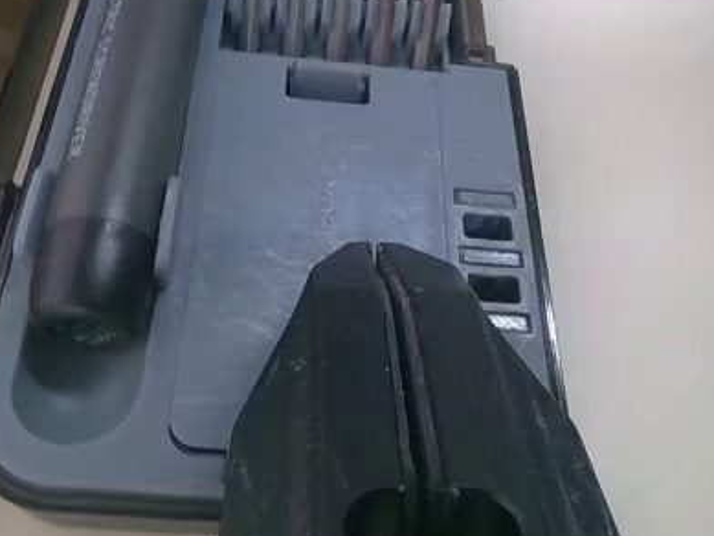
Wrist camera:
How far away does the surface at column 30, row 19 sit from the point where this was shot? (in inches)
5.4 in
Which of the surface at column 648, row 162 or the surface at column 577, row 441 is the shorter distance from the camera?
the surface at column 577, row 441
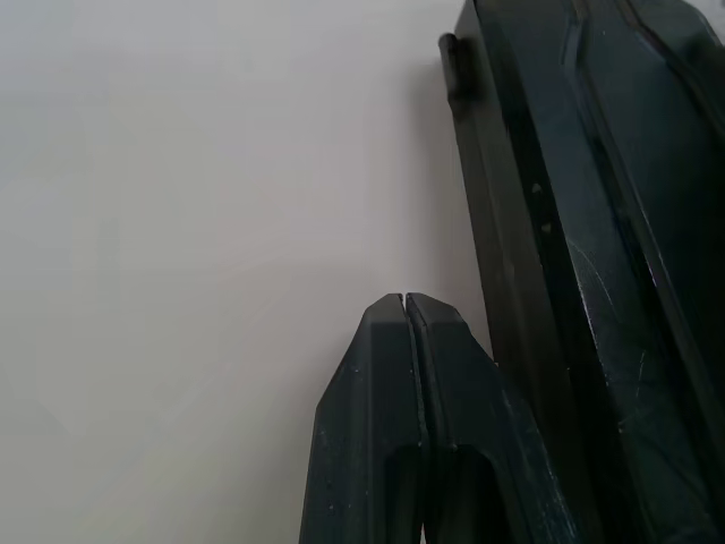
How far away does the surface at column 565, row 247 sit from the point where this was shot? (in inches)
3.4 in
